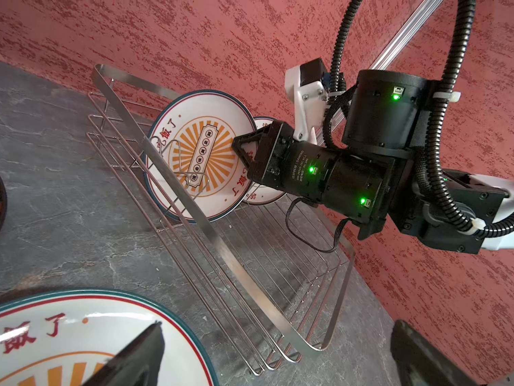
how far sideways is the dish rack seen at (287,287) from the tool tip
Options: 24 millimetres to the right | 24 millimetres to the left
24 millimetres to the right
gripper-frame offset to the white orange-sunburst plate seen at (45,340)?
Options: 163 millimetres to the right, 66 millimetres down, 45 millimetres forward | 163 millimetres to the left, 66 millimetres up, 45 millimetres forward | 163 millimetres to the left, 66 millimetres down, 45 millimetres forward | 163 millimetres to the right, 66 millimetres up, 45 millimetres forward
163 millimetres to the left, 66 millimetres down, 45 millimetres forward
how far forward must the claw go to be level with the dish rack
Options: 132 millimetres | 35 millimetres | 256 millimetres | 68 millimetres
256 millimetres
